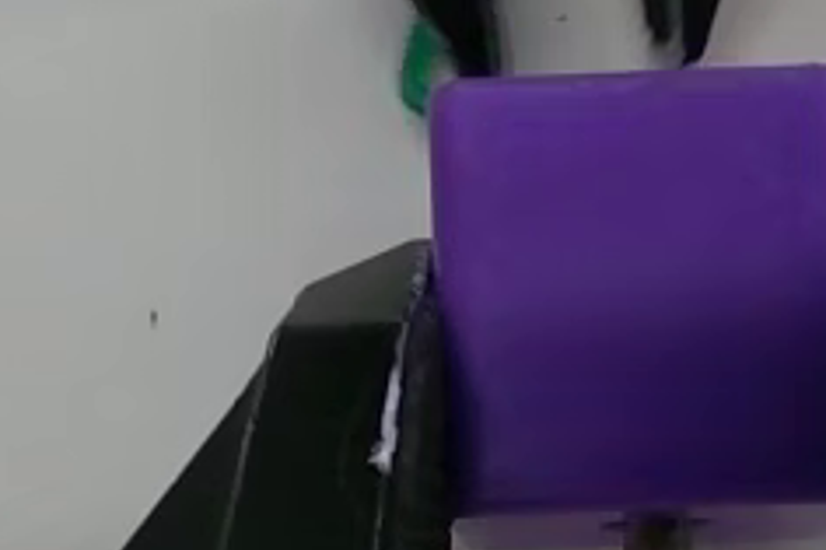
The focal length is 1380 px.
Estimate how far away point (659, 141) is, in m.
0.087
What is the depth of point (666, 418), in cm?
8.3
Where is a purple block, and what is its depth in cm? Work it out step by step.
Position in the image: (652, 334)
Endpoints: (643, 72), (670, 513)
Size in the image = √((670 − 643)² + (513 − 72)²) = 442 px
Physical size ≈ 2.8 cm
Distance from the camera = focal length × physical size / size in the image = 1380 × 2.8 / 442 = 8.7 cm
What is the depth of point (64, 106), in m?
0.117
